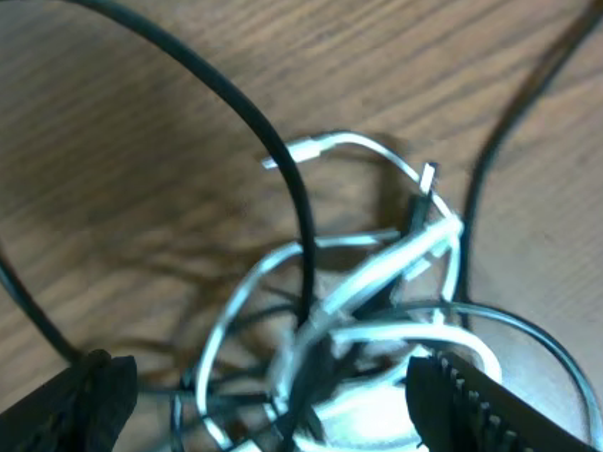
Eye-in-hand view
Relative to the camera, the point at <301, 307> sits at a depth of 197mm.
The distance separating the point at <402, 190> and the point at <301, 307> is roughly 66mm.
Measured from the camera, the point at <270, 167> is 196mm away.
The estimated distance from the point at <270, 167> to the point at <60, 104> is 92mm.
